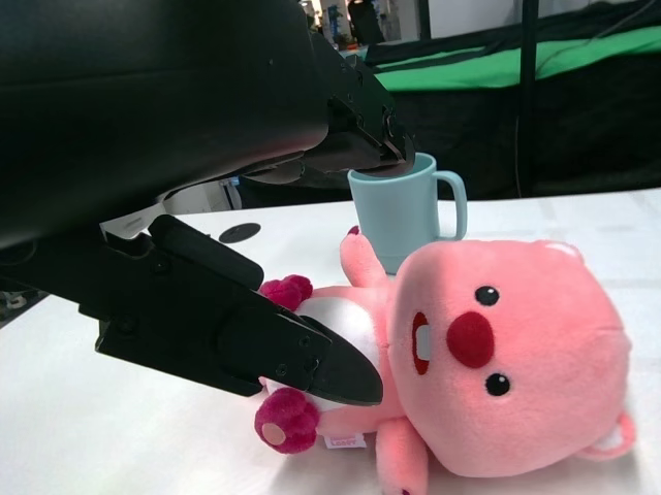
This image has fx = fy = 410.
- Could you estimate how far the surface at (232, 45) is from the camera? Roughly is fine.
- 7cm
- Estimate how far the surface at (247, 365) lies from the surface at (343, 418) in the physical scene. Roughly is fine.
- 10cm
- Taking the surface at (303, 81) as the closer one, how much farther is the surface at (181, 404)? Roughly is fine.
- 20cm
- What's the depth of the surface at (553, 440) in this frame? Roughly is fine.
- 15cm
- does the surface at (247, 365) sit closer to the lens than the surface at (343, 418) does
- Yes
